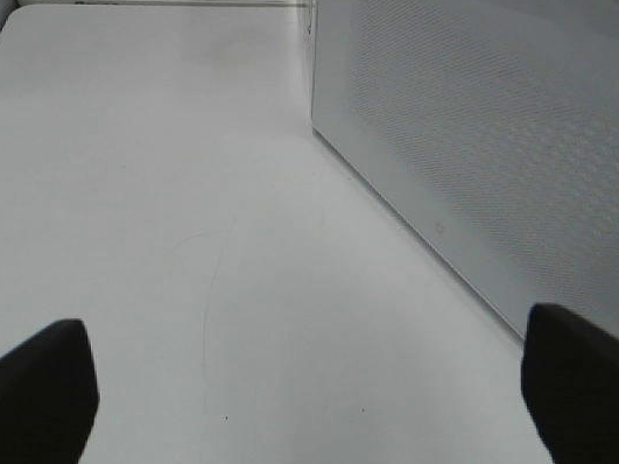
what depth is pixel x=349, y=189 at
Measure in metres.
0.48
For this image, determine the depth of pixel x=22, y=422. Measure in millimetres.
95
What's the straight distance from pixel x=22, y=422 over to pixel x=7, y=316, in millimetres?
348
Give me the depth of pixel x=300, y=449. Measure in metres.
0.35
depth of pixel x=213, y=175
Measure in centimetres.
49
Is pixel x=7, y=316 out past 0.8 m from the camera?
nope
